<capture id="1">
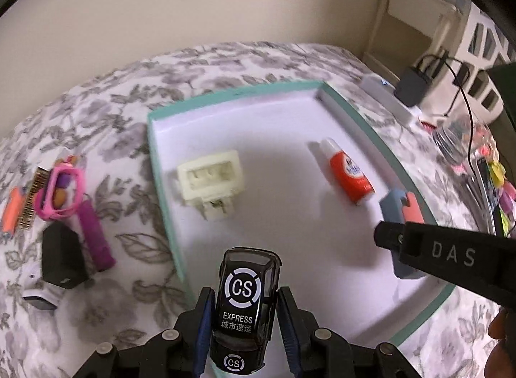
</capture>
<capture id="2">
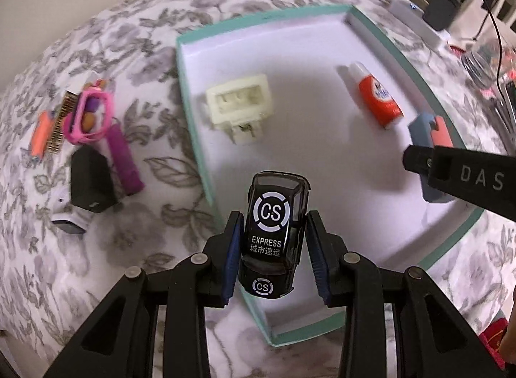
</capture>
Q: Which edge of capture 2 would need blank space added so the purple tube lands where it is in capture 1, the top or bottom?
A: top
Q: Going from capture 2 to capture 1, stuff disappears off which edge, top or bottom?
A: bottom
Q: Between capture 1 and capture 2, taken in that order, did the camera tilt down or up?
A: down
